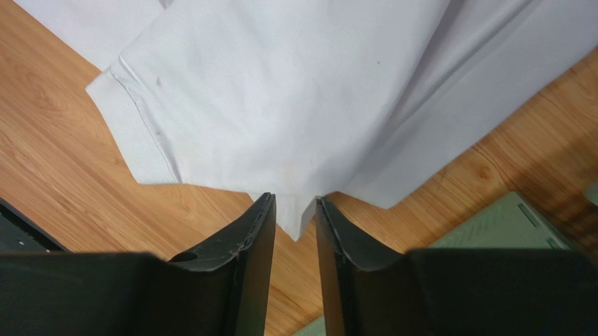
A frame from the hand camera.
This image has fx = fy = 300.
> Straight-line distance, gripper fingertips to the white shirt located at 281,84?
I estimate 7.7 cm.
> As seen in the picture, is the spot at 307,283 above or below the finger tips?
The spot at 307,283 appears below the finger tips in the picture.
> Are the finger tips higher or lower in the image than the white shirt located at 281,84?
The finger tips are lower in the image.
